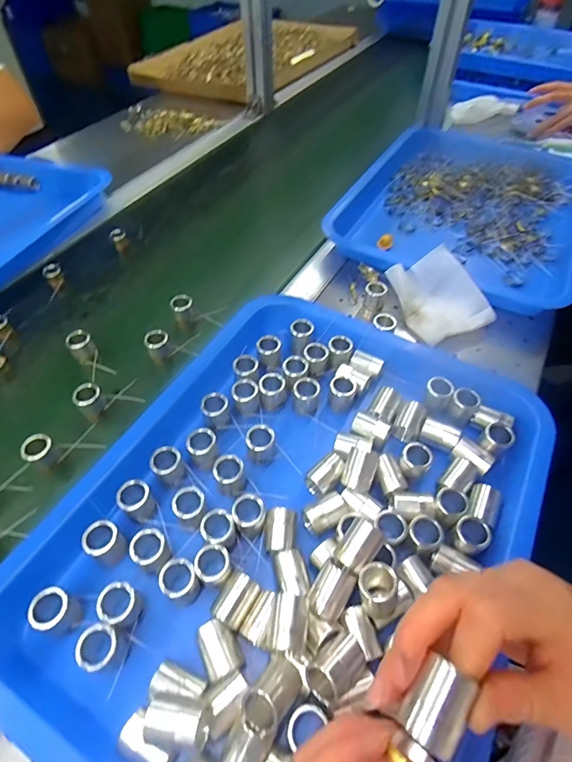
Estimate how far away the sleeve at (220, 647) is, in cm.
26.4
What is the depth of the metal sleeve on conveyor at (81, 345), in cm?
42.6
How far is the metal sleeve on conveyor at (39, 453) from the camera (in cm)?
35.0
